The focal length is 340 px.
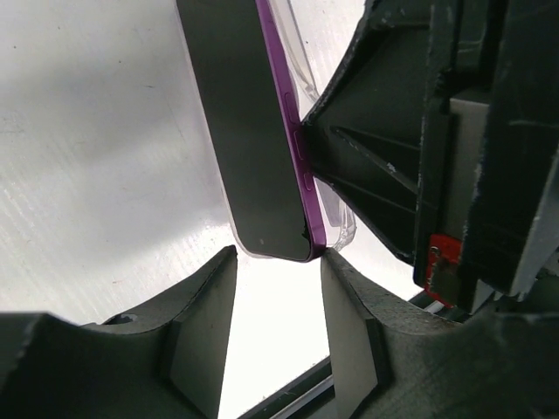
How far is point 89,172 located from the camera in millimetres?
183

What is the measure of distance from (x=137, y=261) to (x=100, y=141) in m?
0.07

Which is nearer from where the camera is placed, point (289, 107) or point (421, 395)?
point (421, 395)

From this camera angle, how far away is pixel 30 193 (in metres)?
0.18

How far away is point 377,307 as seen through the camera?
0.09m

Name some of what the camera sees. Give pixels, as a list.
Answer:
- purple-edged dark-screened phone (253, 131)

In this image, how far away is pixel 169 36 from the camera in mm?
178

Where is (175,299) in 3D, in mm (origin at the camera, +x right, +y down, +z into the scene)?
(-25, 18, 94)

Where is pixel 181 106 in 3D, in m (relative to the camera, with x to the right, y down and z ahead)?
(-0.048, -0.068, 0.189)

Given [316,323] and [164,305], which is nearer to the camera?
[164,305]

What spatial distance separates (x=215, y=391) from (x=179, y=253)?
11.2 centimetres

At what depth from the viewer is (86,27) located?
0.545 ft

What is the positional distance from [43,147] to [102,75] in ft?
0.15

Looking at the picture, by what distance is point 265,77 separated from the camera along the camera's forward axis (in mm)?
133

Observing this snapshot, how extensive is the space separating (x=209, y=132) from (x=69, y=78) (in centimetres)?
7.1

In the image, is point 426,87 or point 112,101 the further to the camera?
point 112,101

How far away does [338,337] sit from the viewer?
0.11 meters

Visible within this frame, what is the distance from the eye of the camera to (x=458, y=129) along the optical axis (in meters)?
0.07
